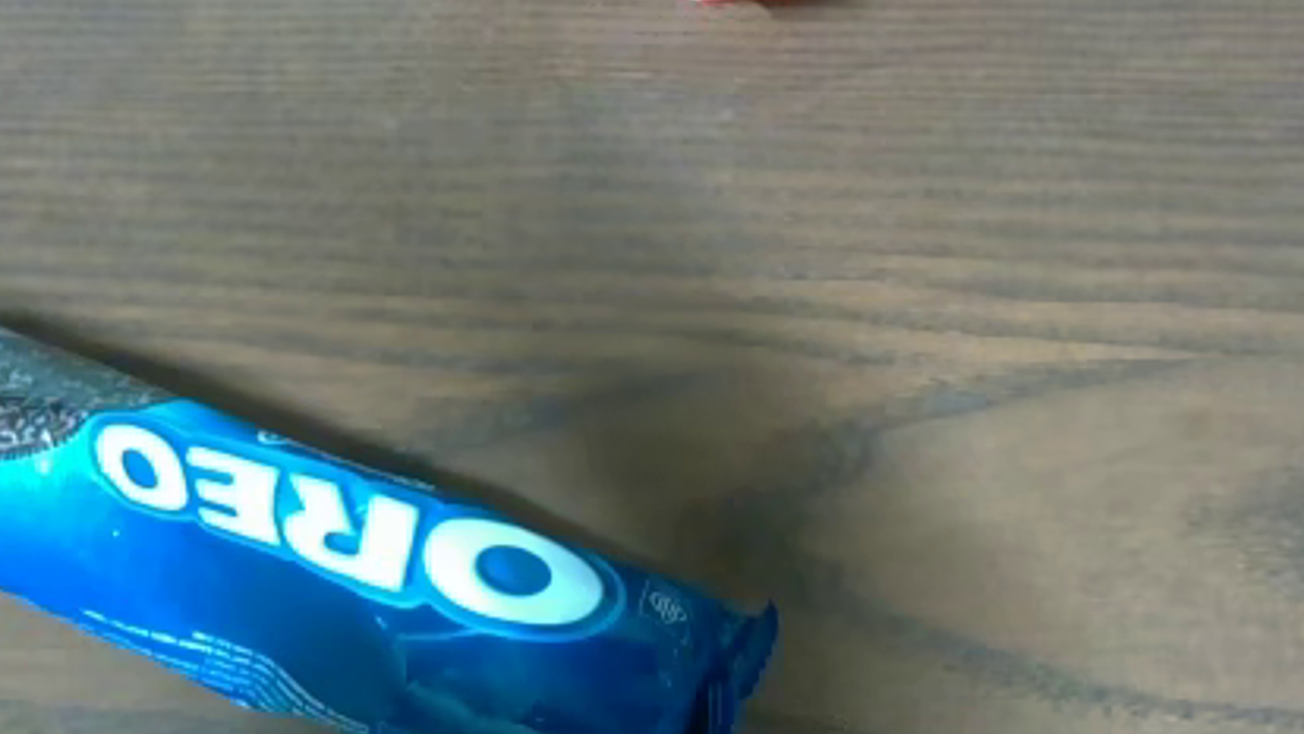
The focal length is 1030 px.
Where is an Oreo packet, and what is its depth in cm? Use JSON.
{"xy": [537, 669], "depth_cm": 15.8}
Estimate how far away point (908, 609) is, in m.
0.199
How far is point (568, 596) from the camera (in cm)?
16.3
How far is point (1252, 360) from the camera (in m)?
0.215
